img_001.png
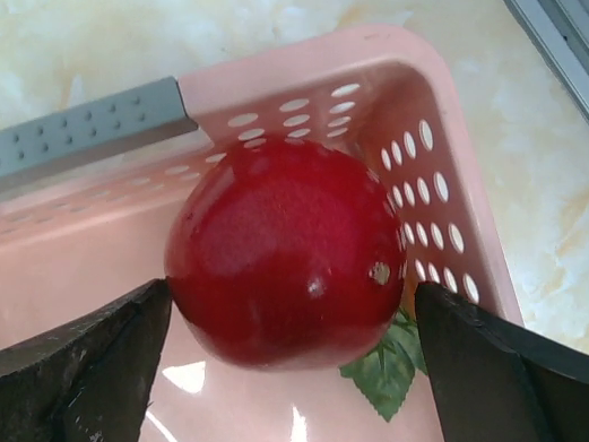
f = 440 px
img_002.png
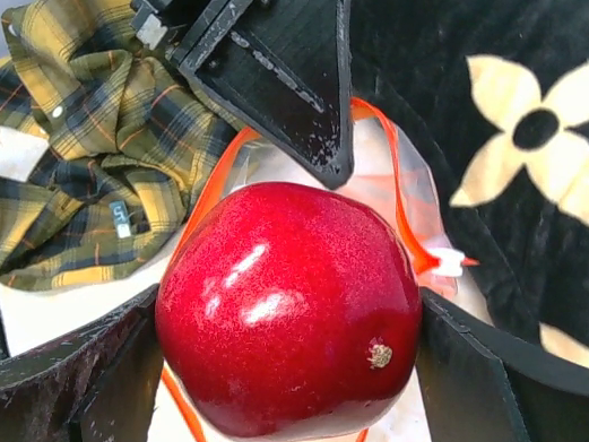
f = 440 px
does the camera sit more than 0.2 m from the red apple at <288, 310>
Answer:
No.
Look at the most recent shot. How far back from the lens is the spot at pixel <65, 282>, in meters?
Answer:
Roughly 0.416 m.
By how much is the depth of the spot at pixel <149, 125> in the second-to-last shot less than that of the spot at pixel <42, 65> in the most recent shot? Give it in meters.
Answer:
0.346 m.
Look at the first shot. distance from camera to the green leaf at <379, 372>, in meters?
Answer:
Roughly 0.185 m.
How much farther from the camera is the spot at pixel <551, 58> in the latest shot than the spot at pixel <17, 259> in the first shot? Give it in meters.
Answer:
0.132 m.
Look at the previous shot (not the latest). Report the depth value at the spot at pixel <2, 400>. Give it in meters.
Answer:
Roughly 0.065 m.
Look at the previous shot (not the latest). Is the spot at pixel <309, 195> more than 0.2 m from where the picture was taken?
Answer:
No.
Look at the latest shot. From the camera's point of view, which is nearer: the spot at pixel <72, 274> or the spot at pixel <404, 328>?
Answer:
The spot at pixel <404, 328>.
